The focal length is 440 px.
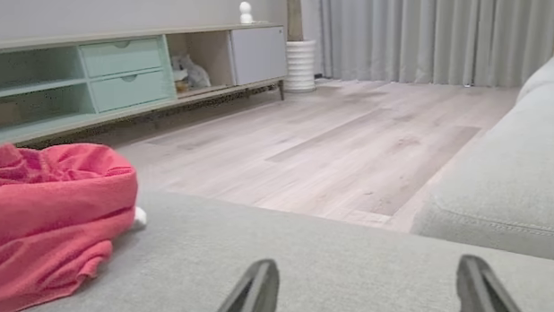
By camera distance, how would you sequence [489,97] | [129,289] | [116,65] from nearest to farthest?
[129,289] → [116,65] → [489,97]

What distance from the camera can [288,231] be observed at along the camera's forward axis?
0.440 meters

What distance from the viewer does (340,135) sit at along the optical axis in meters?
2.249

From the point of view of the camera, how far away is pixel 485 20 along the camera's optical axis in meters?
3.297

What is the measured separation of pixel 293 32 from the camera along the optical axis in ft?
11.559

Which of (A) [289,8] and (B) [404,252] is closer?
(B) [404,252]

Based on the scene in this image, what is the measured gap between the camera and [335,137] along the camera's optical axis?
222.1 cm

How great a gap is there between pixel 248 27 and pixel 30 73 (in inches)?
47.17

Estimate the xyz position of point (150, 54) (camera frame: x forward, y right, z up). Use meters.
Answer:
(2.397, -0.593, 0.474)

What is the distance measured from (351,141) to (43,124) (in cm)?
132.6

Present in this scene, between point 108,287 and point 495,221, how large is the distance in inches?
16.97

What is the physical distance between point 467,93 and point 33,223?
3227 mm

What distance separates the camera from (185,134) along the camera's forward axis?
2490 mm

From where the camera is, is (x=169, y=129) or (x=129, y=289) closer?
(x=129, y=289)

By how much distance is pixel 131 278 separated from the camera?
1.241 ft

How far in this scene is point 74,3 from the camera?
97.60 inches

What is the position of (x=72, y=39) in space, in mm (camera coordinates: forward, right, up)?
(2082, -818, 460)
